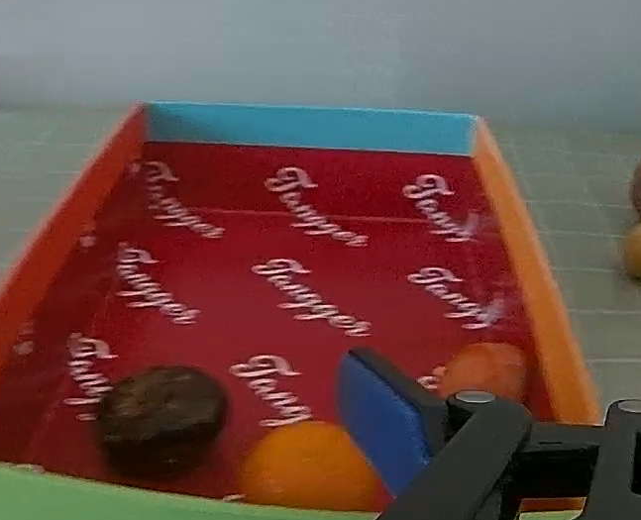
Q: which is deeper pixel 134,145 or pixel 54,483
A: It would be pixel 134,145.
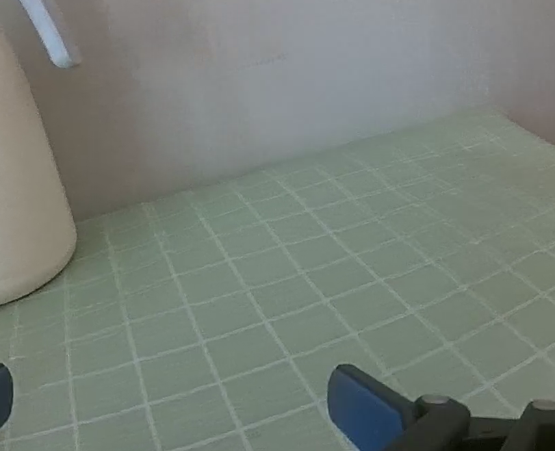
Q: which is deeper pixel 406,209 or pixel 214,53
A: It would be pixel 214,53.
